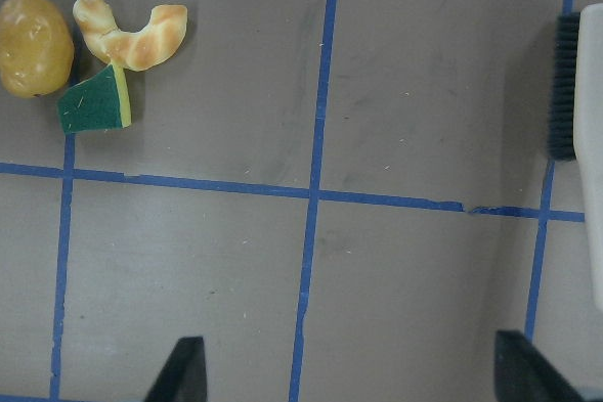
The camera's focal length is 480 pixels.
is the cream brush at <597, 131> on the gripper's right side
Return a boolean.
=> true
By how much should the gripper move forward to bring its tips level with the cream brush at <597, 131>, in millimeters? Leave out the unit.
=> 285
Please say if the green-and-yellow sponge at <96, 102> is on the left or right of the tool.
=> left
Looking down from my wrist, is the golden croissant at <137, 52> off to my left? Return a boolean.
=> true
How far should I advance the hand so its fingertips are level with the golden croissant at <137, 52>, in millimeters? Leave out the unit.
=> 293
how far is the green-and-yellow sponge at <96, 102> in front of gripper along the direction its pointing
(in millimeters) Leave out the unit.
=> 285
